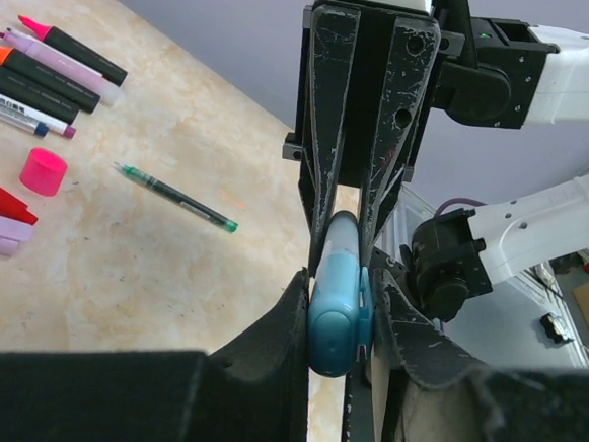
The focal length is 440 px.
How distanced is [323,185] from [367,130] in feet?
0.12

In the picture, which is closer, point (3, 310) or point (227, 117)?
point (3, 310)

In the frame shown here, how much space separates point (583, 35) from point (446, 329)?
15.39 inches

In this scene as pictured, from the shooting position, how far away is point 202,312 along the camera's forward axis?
374 mm

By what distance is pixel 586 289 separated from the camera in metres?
3.41

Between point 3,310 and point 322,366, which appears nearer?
point 322,366

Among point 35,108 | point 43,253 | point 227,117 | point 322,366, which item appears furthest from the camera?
point 227,117

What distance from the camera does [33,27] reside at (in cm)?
44.1

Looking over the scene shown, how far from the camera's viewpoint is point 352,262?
0.15 metres

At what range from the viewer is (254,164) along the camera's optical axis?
54.2 cm

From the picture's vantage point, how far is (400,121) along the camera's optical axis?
0.21 meters

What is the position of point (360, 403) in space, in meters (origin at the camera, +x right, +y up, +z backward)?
(0.063, -0.174, -0.410)

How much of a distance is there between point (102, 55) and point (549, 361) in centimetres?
54.8

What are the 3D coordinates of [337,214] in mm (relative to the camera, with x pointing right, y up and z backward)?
(21, 3, -207)

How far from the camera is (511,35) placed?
296mm

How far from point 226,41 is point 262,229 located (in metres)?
0.32

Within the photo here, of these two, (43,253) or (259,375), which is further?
(43,253)

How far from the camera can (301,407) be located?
0.11 meters

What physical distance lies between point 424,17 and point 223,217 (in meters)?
0.29

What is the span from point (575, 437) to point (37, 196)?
15.26 inches

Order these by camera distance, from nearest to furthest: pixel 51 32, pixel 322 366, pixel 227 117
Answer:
pixel 322 366
pixel 51 32
pixel 227 117

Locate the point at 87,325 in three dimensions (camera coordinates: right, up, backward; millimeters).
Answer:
(-140, -72, -315)

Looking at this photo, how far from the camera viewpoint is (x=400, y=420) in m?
0.08
